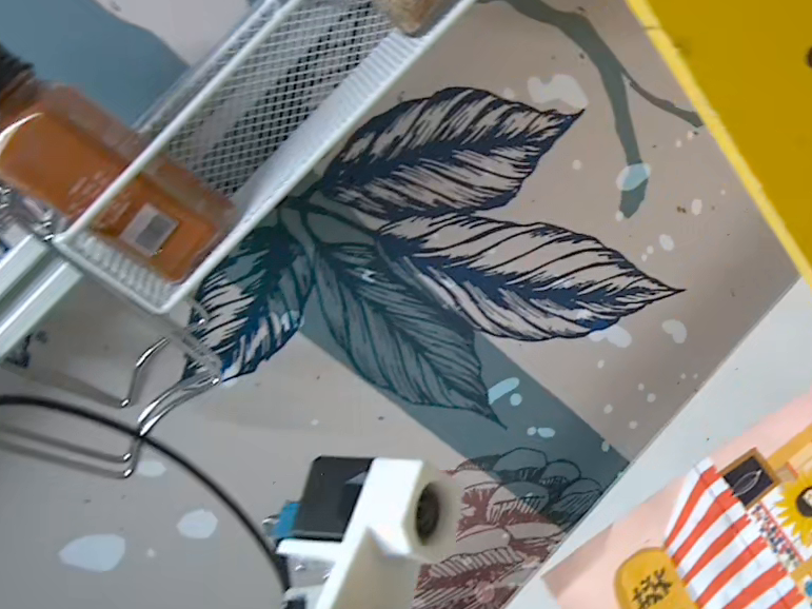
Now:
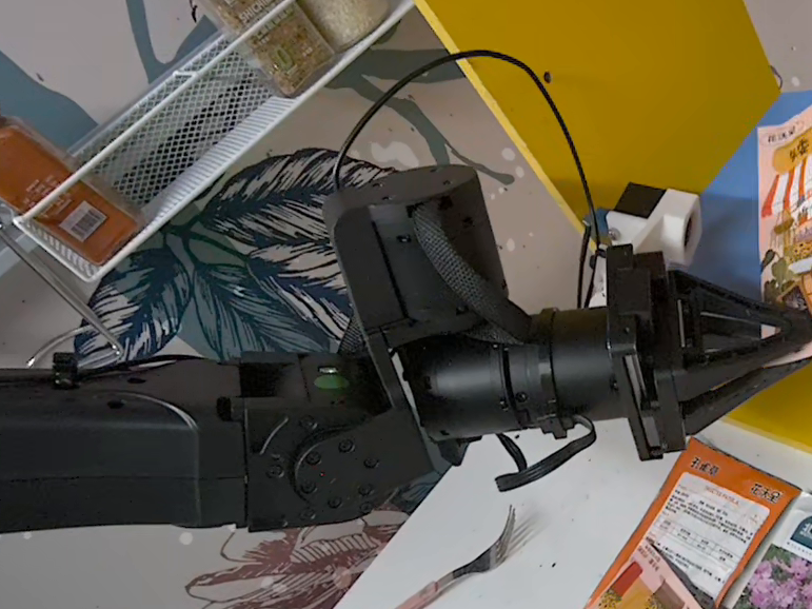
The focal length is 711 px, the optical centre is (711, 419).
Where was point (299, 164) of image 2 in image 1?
[439, 110]
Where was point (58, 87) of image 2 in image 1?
[137, 18]
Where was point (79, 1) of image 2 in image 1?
out of view
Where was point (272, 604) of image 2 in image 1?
out of view
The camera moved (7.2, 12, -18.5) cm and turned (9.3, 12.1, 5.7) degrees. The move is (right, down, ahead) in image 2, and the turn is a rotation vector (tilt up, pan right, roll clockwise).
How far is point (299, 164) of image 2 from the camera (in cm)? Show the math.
Same point in image 1: (439, 110)
Lens distortion: small, but non-square pixels can throw off triangulation
Depth ≈ 64.5 cm
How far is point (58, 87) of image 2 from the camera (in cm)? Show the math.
Same point in image 1: (137, 18)
Lens distortion: small, but non-square pixels can throw off triangulation
Depth ≈ 53.0 cm
